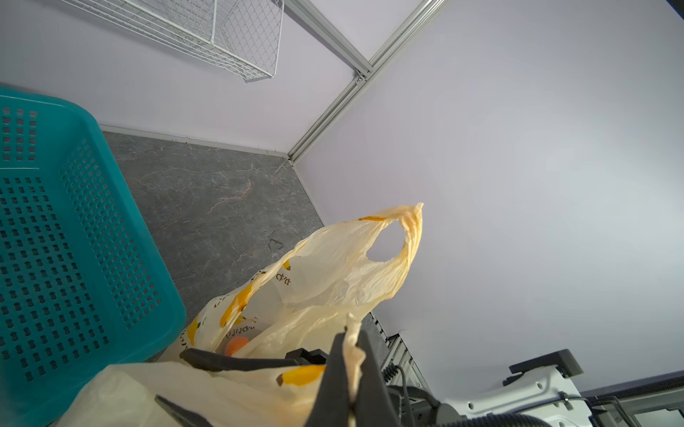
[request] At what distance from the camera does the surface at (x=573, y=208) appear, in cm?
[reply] 58.5
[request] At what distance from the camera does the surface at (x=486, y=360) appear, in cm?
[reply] 70.2
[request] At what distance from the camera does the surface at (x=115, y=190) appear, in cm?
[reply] 32.4
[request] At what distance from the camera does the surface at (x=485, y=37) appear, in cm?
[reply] 63.5
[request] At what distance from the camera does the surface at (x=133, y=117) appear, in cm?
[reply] 50.1
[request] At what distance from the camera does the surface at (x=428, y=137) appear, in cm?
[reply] 72.1
